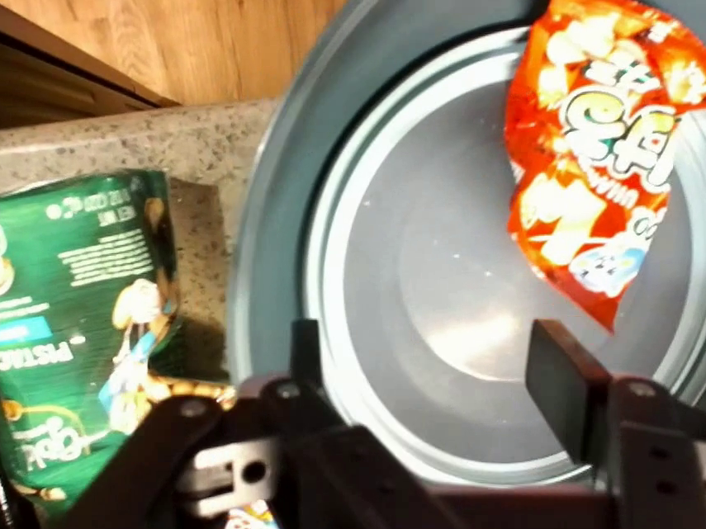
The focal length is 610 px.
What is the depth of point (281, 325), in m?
0.225
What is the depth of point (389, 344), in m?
0.288
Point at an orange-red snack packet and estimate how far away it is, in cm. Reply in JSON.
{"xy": [618, 71], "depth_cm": 24.8}
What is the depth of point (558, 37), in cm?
24.5
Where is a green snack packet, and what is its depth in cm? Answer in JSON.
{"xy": [57, 248], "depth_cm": 24.7}
